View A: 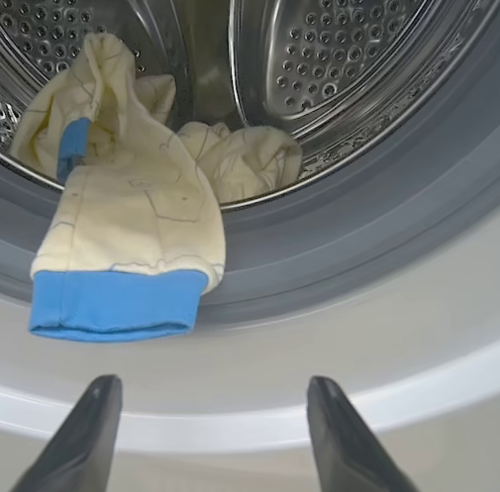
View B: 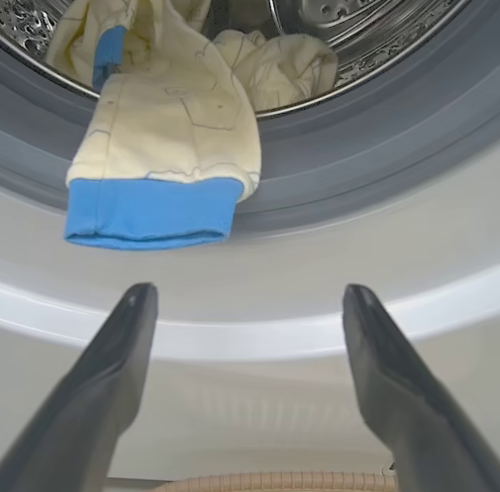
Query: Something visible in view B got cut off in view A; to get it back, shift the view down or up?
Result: Down.
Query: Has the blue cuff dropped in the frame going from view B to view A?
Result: Yes.
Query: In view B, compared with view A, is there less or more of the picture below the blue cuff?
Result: More.
